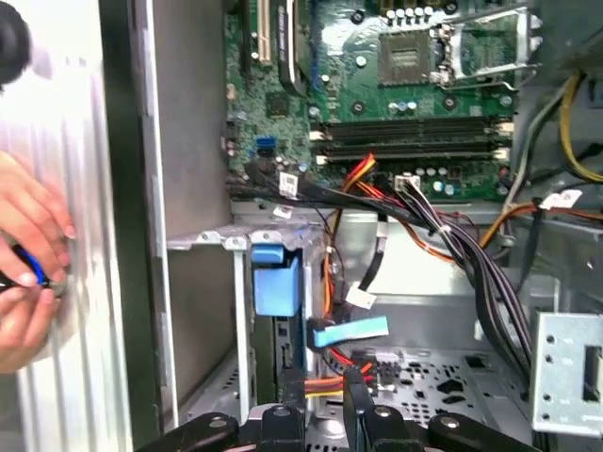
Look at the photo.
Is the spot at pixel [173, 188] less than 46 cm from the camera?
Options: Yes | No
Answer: Yes
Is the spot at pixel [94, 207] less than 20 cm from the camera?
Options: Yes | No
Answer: No
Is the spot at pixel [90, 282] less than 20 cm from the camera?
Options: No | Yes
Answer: No
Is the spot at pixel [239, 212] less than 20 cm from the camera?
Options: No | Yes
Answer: No
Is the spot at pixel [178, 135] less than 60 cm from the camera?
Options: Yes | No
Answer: Yes
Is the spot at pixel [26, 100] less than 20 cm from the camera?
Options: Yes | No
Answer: No
